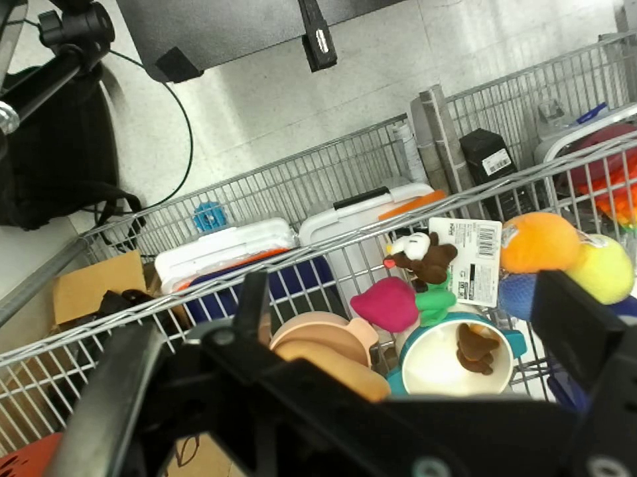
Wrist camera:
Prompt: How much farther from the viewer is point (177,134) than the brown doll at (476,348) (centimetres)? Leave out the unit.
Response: 64.5

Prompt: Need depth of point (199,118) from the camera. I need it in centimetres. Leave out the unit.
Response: 121.1

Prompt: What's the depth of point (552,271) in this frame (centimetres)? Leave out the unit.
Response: 15.2

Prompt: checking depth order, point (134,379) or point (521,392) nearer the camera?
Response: point (134,379)

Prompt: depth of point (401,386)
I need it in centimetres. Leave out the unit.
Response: 55.6

